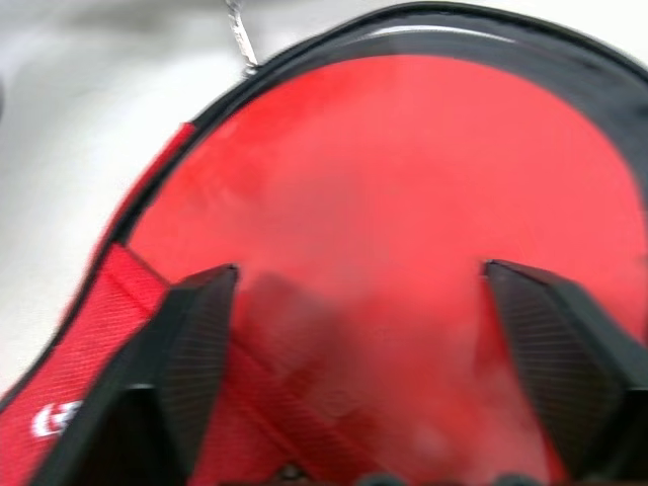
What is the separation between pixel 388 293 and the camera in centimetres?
10.7

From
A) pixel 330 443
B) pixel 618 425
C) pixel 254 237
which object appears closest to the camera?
pixel 618 425

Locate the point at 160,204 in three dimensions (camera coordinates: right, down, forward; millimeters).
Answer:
(-52, -13, 130)

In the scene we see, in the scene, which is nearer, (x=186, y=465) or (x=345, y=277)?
(x=186, y=465)

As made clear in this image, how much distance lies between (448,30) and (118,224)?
136mm

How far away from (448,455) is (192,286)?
0.217 feet

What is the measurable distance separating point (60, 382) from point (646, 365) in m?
0.125

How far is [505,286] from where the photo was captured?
92 mm

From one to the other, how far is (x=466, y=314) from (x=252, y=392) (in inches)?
2.22

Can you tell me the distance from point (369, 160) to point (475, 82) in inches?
1.89

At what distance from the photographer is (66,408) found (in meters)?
0.096

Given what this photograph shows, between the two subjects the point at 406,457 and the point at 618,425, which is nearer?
the point at 618,425

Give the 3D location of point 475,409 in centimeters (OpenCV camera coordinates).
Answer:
(3.6, 3.8, 9.0)

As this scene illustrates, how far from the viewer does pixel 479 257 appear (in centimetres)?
10.8

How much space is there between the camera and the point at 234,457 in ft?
0.287

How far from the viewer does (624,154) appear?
0.117 metres

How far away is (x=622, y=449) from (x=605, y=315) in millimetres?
21

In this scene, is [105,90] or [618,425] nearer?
[618,425]

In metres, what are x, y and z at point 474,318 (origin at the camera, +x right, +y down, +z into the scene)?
(0.039, 0.019, 0.101)

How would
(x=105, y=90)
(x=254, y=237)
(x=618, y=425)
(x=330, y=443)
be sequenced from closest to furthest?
(x=618, y=425)
(x=330, y=443)
(x=254, y=237)
(x=105, y=90)

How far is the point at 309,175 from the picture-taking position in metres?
0.128

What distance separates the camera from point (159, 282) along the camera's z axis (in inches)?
4.48

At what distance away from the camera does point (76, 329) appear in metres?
0.110
